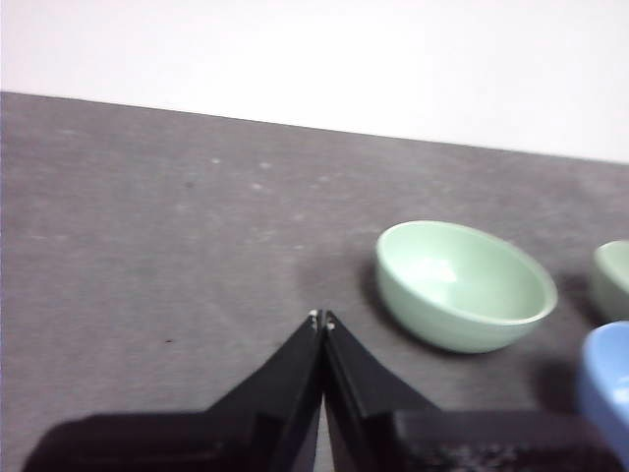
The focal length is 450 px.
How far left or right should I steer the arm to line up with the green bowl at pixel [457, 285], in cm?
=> Right by 12.5 centimetres.
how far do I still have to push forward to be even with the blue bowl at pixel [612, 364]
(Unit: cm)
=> 15.8 centimetres.
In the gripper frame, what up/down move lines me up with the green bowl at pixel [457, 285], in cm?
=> Down by 11.4 centimetres.
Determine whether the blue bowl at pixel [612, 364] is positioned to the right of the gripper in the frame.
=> Yes.
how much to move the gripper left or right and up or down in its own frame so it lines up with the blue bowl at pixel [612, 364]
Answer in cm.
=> Right by 21.2 centimetres / down by 12.9 centimetres.
